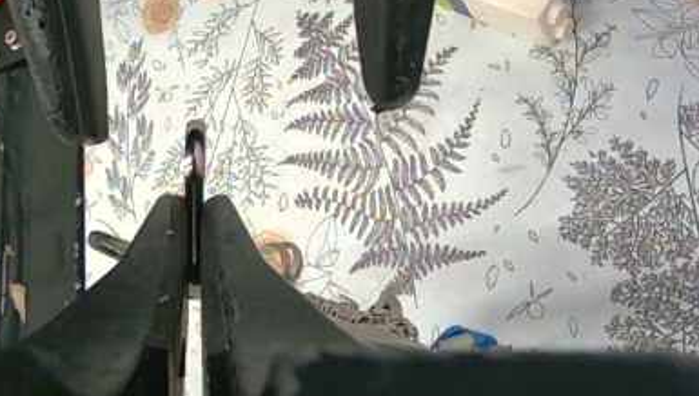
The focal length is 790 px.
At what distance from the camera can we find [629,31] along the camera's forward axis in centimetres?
34.7

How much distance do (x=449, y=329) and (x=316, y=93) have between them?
0.432 feet

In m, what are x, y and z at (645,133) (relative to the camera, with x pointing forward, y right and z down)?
(0.337, 0.115, -0.027)

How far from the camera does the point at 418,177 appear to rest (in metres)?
0.37

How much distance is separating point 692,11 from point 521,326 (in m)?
0.14

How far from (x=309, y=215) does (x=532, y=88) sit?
0.12m

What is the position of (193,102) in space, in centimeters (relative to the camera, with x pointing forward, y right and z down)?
(42.9, -8.7, -5.3)

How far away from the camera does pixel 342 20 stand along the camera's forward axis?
1.322 ft

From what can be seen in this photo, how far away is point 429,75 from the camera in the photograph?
1.240 ft

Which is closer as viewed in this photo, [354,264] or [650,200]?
[650,200]

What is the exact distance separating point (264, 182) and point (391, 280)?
0.273 feet

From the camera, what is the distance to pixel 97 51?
109 millimetres

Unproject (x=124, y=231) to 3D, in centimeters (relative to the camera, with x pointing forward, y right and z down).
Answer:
(42.8, -12.6, 1.9)

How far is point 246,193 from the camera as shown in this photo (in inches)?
15.85

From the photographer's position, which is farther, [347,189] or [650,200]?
[347,189]

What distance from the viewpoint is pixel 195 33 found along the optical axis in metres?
0.44

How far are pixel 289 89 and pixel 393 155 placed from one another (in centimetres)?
6.9

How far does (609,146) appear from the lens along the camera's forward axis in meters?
0.34

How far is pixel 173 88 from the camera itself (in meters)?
0.44
